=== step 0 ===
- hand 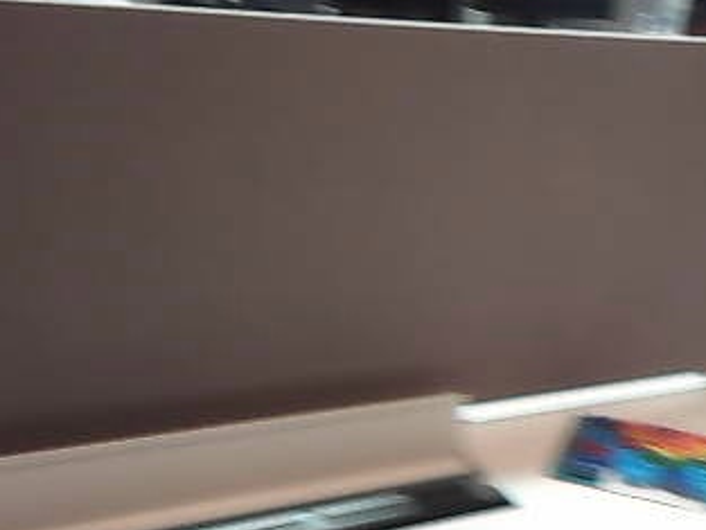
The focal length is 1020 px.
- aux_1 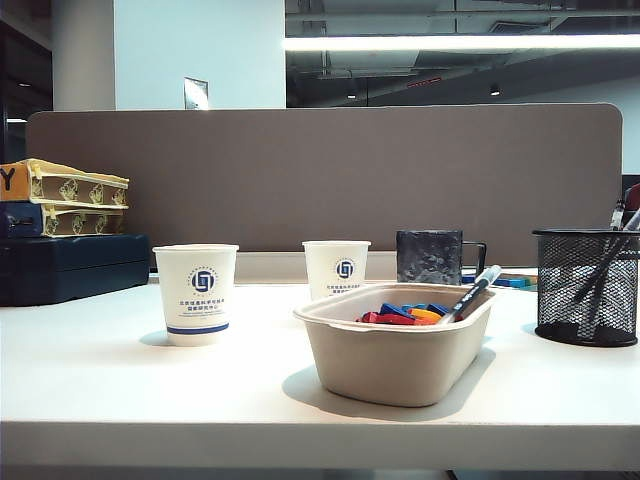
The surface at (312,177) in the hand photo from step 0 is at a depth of 75 centimetres.
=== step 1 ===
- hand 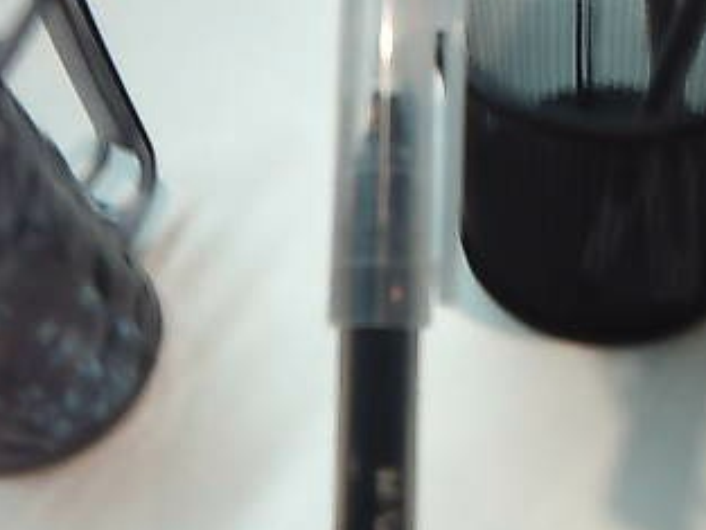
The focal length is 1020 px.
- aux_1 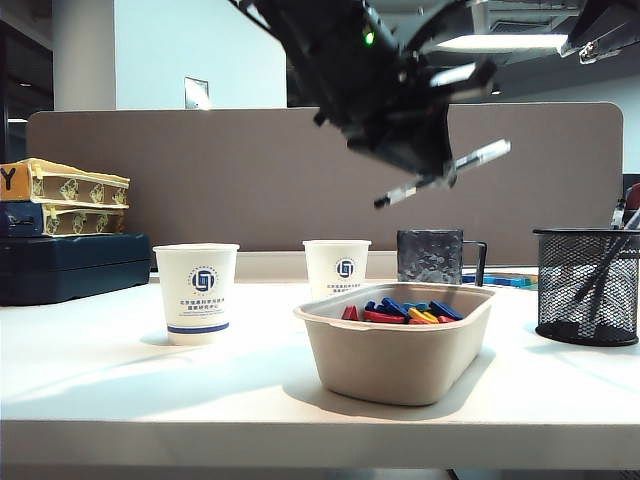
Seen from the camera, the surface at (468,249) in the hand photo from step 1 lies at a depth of 28 centimetres.
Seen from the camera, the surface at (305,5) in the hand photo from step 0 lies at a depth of 381 centimetres.
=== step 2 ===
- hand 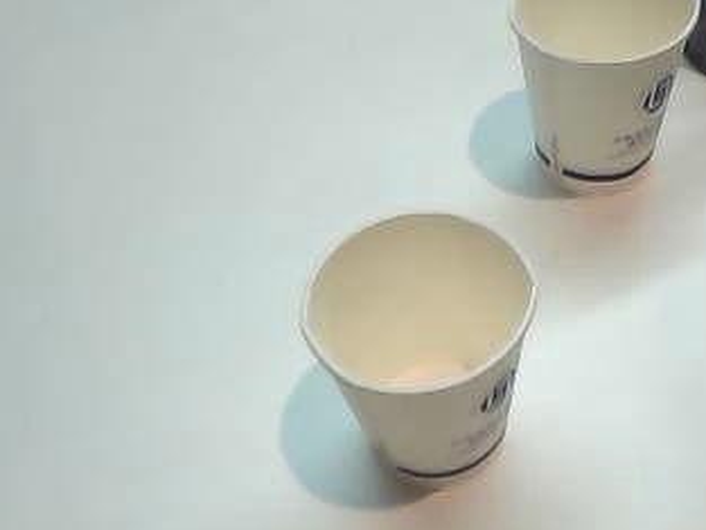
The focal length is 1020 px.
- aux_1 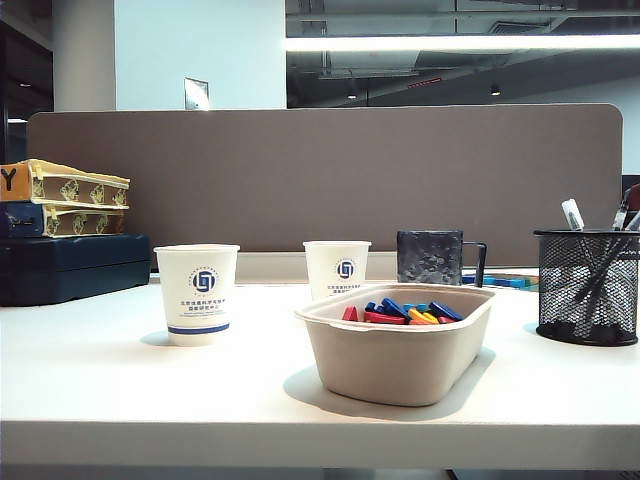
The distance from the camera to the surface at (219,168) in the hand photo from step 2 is 49 centimetres.
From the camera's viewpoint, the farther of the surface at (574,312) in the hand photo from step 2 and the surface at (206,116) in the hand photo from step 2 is the surface at (206,116) in the hand photo from step 2.
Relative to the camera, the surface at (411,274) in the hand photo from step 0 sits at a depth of 81 centimetres.
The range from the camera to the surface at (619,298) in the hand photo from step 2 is 41 centimetres.
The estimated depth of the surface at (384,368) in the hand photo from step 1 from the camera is 9 centimetres.
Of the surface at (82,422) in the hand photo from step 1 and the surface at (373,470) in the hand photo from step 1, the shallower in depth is the surface at (373,470) in the hand photo from step 1.
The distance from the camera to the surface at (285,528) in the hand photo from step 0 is 73 centimetres.
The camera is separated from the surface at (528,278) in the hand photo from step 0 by 86 centimetres.
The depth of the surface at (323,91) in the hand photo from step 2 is 52 centimetres.
